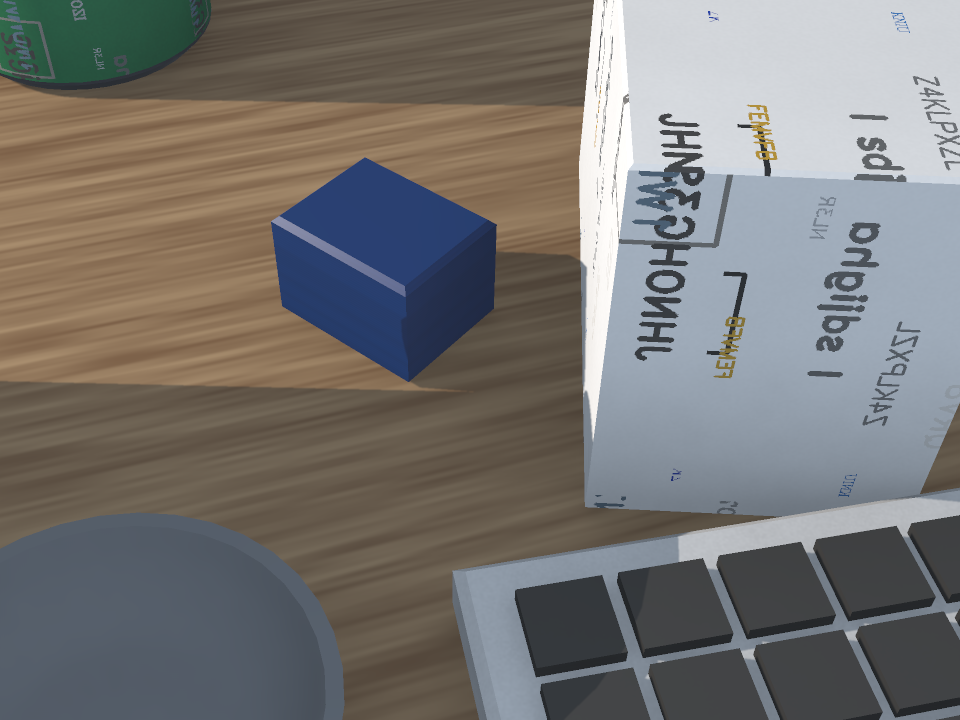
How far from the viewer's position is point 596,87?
27.4 centimetres

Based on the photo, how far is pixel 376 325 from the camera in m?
0.268

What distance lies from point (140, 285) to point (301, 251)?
1.98 inches

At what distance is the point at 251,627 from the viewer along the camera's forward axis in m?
0.219

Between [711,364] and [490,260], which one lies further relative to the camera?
[490,260]

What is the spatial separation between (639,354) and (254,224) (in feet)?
0.435

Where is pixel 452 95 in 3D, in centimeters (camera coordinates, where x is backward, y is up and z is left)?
(-35.7, 7.7, 0.8)

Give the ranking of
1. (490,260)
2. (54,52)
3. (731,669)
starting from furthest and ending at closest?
(54,52) > (490,260) > (731,669)

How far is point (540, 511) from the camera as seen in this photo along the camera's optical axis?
0.821 ft

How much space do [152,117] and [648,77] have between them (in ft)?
0.608

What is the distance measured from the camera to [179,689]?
0.216m

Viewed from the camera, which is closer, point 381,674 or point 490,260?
point 381,674

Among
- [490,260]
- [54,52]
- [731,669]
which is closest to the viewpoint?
[731,669]

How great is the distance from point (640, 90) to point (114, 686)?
0.138 m

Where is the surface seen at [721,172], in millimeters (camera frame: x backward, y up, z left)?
(-190, 29, -37)

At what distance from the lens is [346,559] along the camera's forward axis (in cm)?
24.1

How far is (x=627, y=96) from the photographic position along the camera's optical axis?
0.667 ft

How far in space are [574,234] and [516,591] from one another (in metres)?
0.122

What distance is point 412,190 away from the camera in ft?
0.913

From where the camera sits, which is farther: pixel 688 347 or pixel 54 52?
pixel 54 52

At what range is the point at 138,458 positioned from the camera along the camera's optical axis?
258 millimetres

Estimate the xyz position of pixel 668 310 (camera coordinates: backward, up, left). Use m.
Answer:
(-0.211, 0.009, -0.032)

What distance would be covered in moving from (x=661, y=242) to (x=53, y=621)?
127 millimetres
